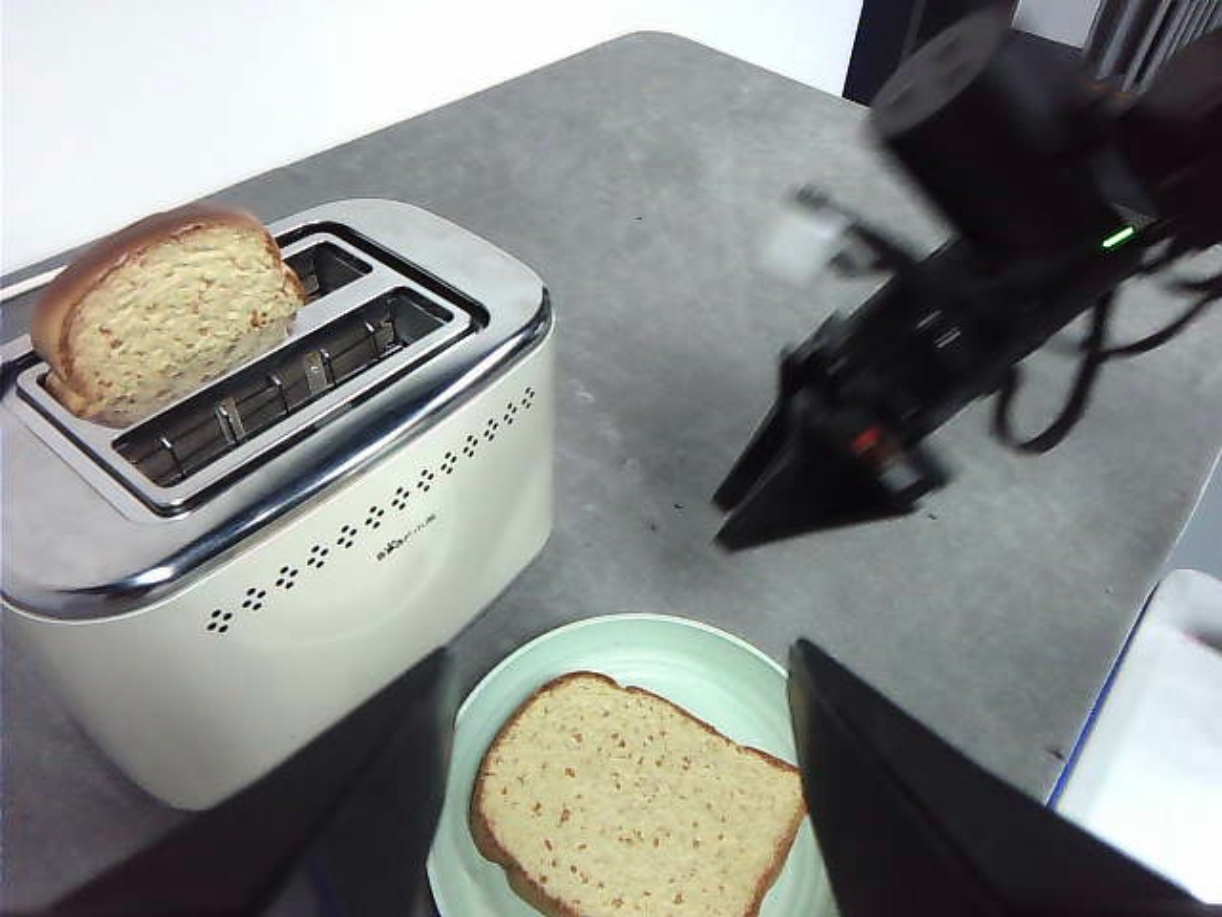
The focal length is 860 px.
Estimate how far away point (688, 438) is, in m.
0.609
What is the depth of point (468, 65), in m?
0.958
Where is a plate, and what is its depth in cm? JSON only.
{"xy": [478, 726], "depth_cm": 44.3}
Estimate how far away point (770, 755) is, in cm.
43.0
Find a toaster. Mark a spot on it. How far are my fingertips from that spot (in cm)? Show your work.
Where the fingertips would meet: at (632, 667), depth ~ 12.3 cm
Toaster: at (287, 533), depth ~ 31.2 cm
Forward = object depth - fingertip depth = 31.2 - 12.3 = 18.9 cm
Right of the fingertips ~ -12.2 cm
Down from the fingertips ~ -0.3 cm
Distance = sqrt(forward**2 + right**2 + down**2) = sqrt(18.9**2 + (-12.2)**2 + (-0.3)**2) = 22.5 cm
